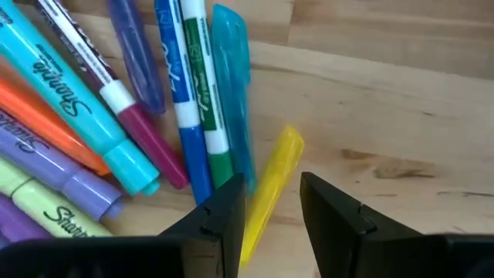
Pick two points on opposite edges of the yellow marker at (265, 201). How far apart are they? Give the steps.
Actual size: about 8.1 cm
Edge pixels: (240, 264), (296, 129)
Size in the image = sqrt((296 - 240)^2 + (264 - 129)^2) = 146 px
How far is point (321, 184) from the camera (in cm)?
9.1
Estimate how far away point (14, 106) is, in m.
0.116
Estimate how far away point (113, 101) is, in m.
0.116
